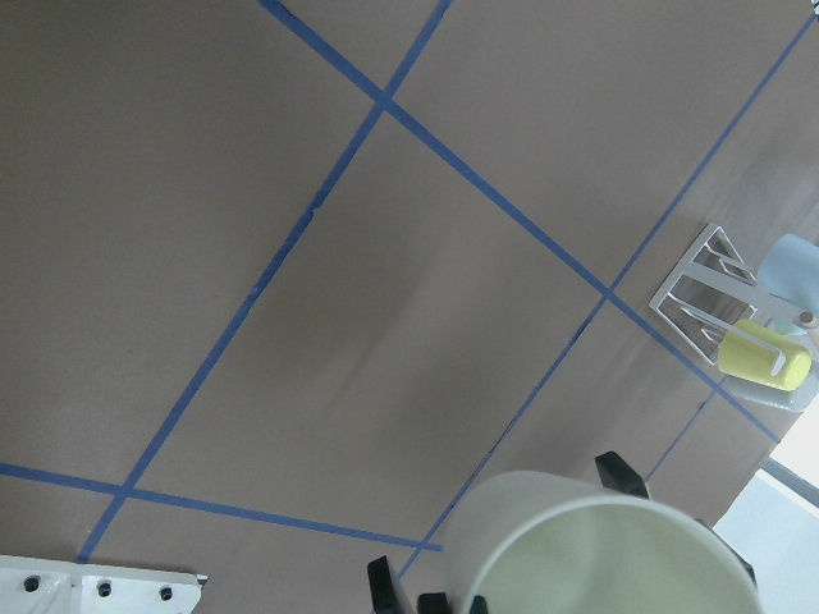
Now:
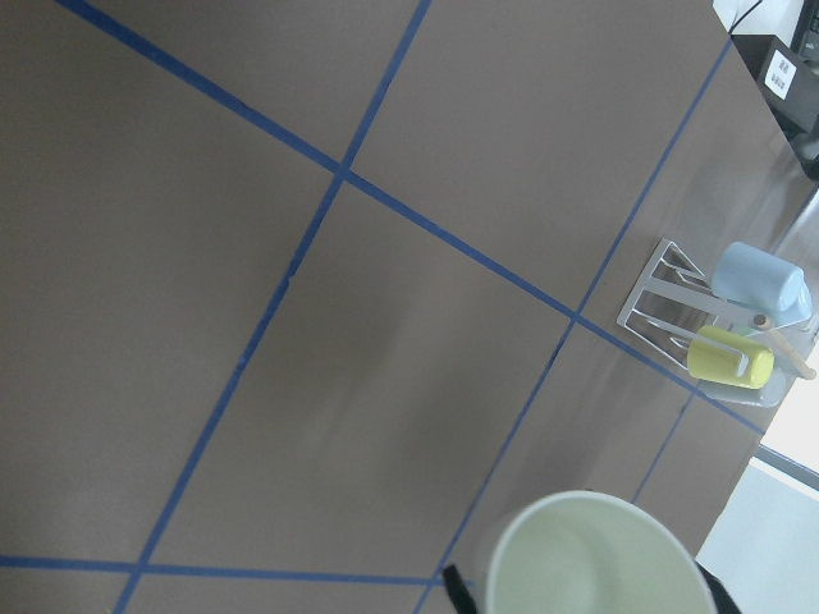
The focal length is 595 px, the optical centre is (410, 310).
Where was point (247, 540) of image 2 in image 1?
[239, 478]
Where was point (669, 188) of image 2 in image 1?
[726, 169]
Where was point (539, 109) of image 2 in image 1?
[603, 60]
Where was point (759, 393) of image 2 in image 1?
[790, 396]
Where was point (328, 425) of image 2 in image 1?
[336, 371]
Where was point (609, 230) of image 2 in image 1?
[656, 206]
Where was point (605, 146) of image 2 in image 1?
[667, 113]
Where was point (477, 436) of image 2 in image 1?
[488, 405]
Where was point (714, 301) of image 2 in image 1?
[756, 294]
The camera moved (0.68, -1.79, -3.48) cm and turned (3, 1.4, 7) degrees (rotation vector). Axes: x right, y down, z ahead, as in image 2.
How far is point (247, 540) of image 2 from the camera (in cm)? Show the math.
Same point in image 1: (239, 478)
Lens distortion: small
With the camera's turn undone = (239, 478) rotated by (-3, -1.4, -7) degrees = (244, 535)
Disparity in y = 535 - 540 = -5 px, too small to triangulate
Depth by eye: about 59.2 cm
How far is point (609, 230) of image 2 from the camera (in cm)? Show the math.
Same point in image 1: (656, 206)
Lens distortion: small
With the camera's turn undone = (656, 206) rotated by (-3, -1.4, -7) degrees = (625, 211)
Disparity in y = 211 - 230 = -19 px
Pixels from centre = 211 - 310 = -99 px
Depth = (focal length * move down - pixels from centre * move ahead) / disparity = (595 * (-1.79) - (-99) * (-3.48)) / (-19) = (-1065.05 - 344.52) / (-19) = -1409.57 / (-19) = 74.2 cm
